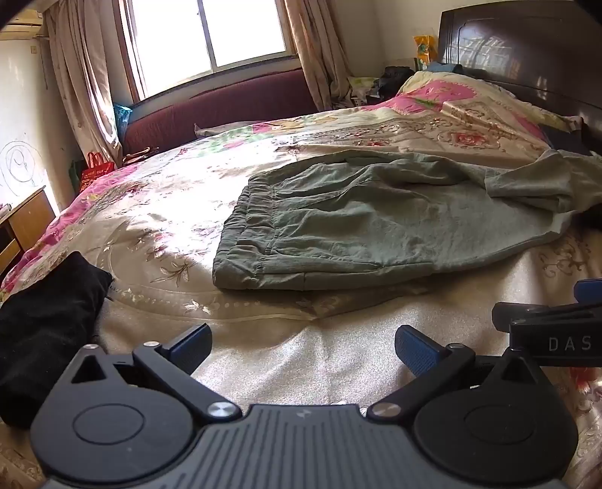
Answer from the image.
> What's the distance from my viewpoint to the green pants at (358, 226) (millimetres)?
322 millimetres.
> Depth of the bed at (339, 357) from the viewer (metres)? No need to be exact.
0.20 metres.
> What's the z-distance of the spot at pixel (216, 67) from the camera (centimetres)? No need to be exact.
188 centimetres.
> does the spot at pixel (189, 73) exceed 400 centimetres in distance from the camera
No.
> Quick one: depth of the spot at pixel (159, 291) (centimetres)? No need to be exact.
29 centimetres.
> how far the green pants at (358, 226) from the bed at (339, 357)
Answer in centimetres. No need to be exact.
17 centimetres.
